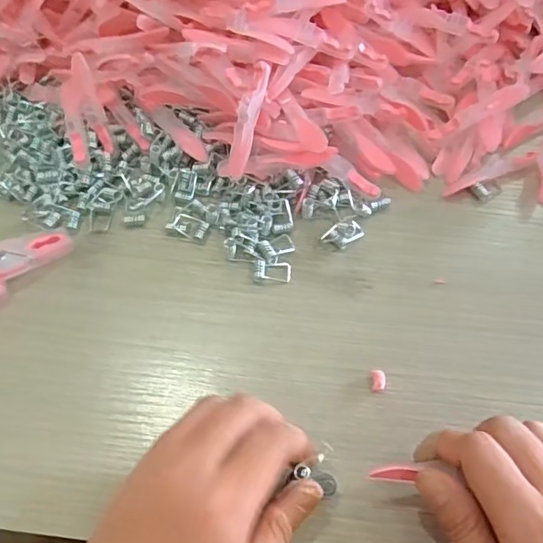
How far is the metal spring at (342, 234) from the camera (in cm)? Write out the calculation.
Opposite edges: (321, 242), (356, 221)
Real size ≈ 2.7 cm
Apparent size = √((356 - 321)² + (242 - 221)²) = 41 px
Focal length ≈ 520 px
Depth = focal length × real size / apparent size = 520 × 2.7 / 41 = 34.2 cm
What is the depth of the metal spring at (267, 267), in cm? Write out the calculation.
Opposite edges: (253, 270), (291, 273)
Real size ≈ 2.5 cm
Apparent size = √((291 - 253)² + (273 - 270)²) = 38 px
Depth = focal length × real size / apparent size = 520 × 2.5 / 38 = 34.2 cm
